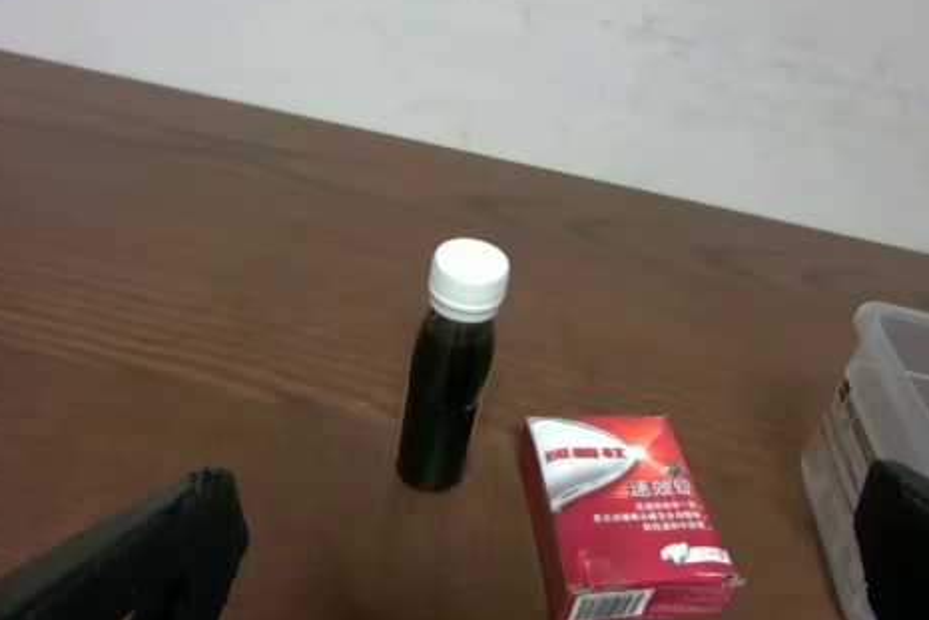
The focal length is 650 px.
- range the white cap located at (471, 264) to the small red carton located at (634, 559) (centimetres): 12.7
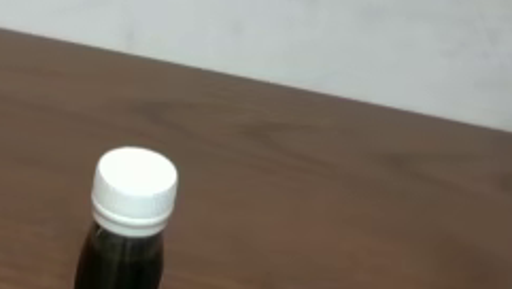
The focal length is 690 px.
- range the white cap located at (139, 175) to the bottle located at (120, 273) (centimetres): 3.8
